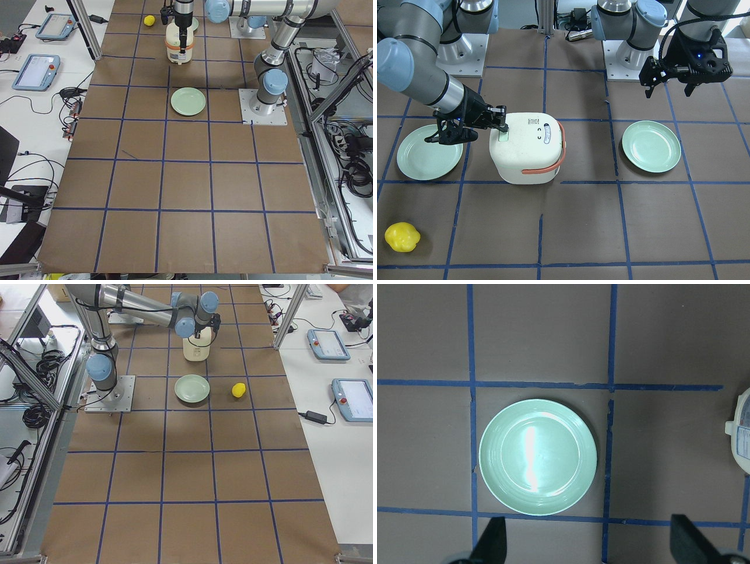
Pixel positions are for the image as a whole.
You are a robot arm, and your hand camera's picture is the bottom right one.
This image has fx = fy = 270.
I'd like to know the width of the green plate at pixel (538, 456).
About 20.3 centimeters.

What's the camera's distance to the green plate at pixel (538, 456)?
About 47.8 centimeters.

